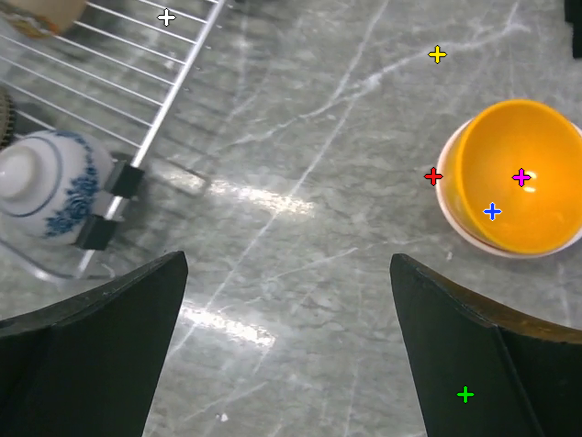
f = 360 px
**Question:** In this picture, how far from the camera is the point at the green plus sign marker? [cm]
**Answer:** 8.1

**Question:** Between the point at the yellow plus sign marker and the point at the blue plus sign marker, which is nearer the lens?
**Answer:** point at the blue plus sign marker

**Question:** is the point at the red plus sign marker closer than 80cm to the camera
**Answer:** Yes.

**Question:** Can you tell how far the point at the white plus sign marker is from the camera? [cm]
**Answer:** 42.5

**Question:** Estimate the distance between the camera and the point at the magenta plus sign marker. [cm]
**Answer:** 28.5

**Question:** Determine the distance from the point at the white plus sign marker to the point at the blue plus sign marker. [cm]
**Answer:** 41.1

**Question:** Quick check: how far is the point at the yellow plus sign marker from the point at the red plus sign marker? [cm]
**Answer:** 12.2

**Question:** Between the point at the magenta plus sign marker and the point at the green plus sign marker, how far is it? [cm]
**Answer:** 26.1

